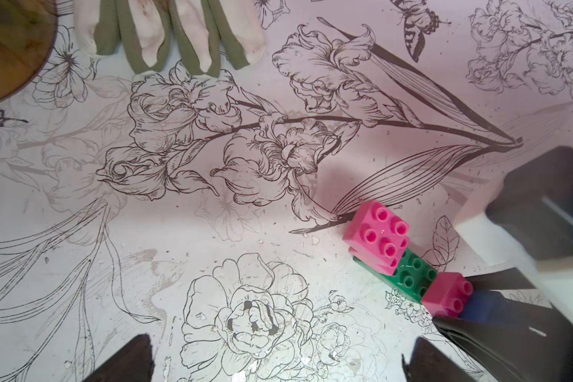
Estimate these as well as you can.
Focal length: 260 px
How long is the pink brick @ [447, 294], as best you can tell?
3.5cm
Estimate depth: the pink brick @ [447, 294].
18.9cm
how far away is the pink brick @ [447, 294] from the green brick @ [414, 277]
2.6cm
